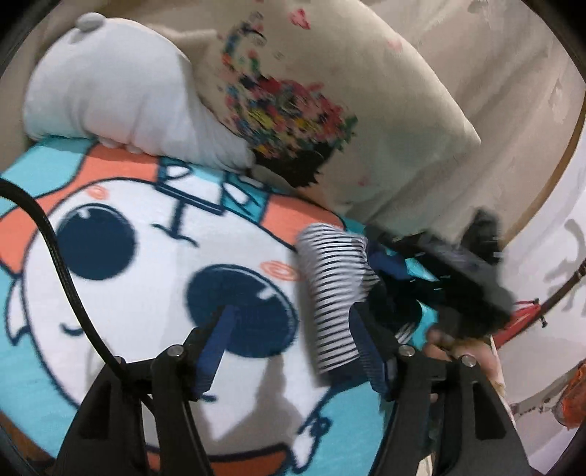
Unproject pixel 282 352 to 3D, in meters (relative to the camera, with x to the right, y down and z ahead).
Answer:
(-0.008, 0.094, 0.184)

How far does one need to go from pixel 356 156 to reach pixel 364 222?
0.20 meters

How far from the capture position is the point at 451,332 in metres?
0.16

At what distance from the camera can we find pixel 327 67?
0.17 m

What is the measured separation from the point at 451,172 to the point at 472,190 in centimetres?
8.7

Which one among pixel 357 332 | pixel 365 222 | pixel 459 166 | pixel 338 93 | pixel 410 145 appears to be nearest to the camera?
pixel 357 332

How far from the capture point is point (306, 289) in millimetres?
245

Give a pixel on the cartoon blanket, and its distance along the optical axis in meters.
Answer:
(154, 286), 0.166 meters

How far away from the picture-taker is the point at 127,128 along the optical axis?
0.20 metres

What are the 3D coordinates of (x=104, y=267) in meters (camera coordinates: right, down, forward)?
(-0.165, 0.020, 0.147)

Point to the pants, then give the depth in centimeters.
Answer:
[335,289], 20.4 centimeters

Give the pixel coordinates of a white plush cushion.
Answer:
(121, 103)

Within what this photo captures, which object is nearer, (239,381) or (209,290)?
(239,381)

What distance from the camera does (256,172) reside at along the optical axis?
316 millimetres

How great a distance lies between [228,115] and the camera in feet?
0.80

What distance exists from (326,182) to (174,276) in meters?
0.23

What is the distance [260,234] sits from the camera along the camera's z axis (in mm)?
266

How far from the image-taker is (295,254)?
273mm

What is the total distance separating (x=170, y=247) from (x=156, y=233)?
0.074ft

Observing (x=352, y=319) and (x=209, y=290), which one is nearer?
(x=352, y=319)
